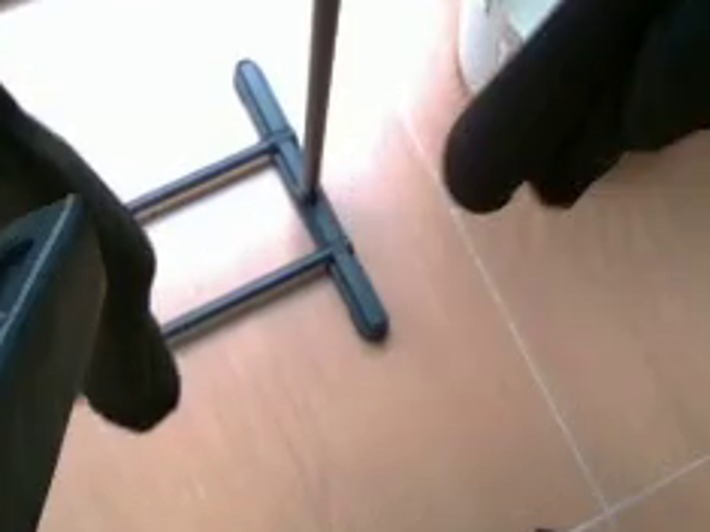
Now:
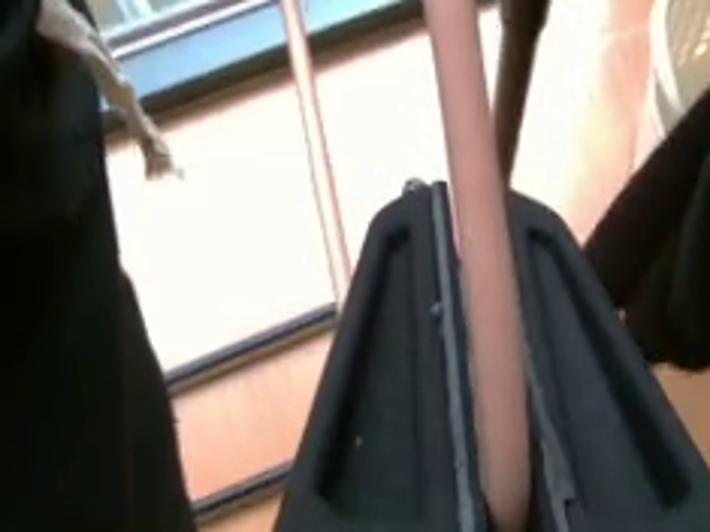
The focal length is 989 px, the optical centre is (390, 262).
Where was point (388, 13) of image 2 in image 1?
out of view
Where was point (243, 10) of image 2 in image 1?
out of view
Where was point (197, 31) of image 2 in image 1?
out of view
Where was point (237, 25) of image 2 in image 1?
out of view
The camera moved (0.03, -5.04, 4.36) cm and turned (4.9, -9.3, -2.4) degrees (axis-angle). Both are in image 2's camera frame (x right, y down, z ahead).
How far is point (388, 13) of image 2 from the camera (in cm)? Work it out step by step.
Same point in image 1: out of view, so can't triangulate
Depth by eye ≈ 147.7 cm
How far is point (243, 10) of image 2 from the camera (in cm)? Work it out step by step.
Same point in image 1: out of view, so can't triangulate
Depth by eye ≈ 147.6 cm
